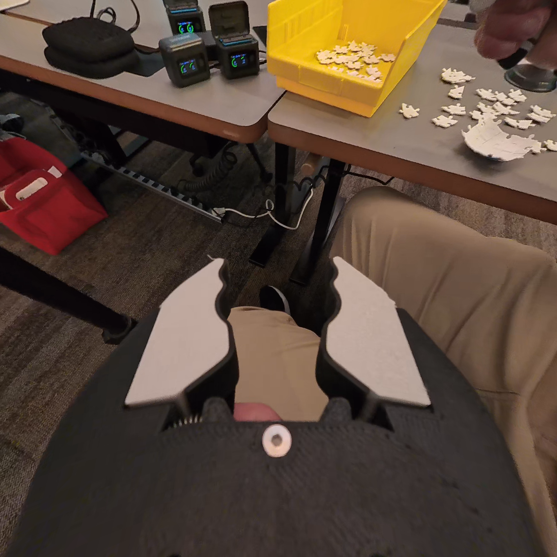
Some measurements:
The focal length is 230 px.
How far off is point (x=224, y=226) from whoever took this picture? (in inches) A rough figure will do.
46 in
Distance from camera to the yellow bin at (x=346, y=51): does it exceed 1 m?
no
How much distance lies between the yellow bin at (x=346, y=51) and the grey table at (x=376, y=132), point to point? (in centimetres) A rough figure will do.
28 cm
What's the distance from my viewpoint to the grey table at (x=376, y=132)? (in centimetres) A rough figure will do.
38 cm
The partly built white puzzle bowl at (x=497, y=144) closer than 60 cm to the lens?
yes
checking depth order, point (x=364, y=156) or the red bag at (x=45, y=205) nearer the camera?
point (x=364, y=156)
